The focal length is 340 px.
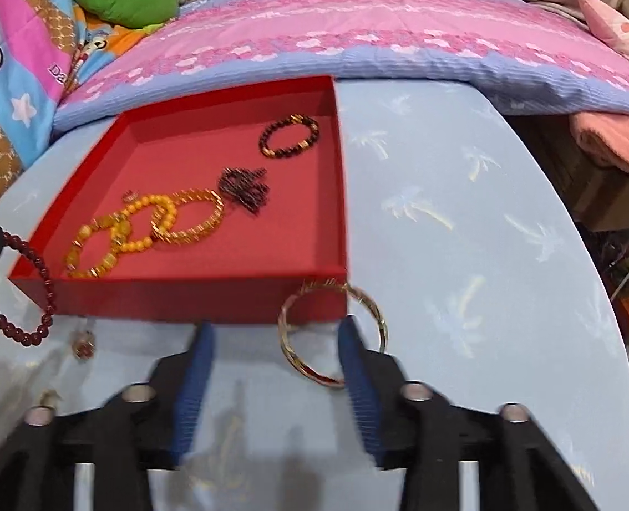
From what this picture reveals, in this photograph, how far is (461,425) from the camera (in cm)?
7.3

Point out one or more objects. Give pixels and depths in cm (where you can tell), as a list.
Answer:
- flower ring (85, 345)
- gold bangle (300, 358)
- tray (173, 300): 17.7 cm

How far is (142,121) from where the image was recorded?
0.334 metres

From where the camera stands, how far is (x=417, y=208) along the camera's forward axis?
0.241 metres

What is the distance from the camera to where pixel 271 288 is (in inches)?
6.41

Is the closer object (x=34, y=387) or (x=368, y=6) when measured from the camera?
(x=34, y=387)

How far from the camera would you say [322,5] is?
2.036 feet

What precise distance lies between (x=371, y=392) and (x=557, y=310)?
0.168 m

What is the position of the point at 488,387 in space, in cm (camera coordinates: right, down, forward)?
(9.4, 7.0, 15.6)

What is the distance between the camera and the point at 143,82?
42.5 centimetres

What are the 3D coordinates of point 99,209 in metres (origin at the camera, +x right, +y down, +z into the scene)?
(-0.207, -0.044, 0.284)

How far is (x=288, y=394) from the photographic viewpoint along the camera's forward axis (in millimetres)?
169

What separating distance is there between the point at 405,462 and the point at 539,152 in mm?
651

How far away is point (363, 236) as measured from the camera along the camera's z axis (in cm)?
23.0

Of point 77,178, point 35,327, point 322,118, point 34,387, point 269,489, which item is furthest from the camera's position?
point 322,118

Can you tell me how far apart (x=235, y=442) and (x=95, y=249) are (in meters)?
0.202

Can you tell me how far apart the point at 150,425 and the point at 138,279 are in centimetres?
11.3

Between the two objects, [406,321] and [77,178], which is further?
[77,178]
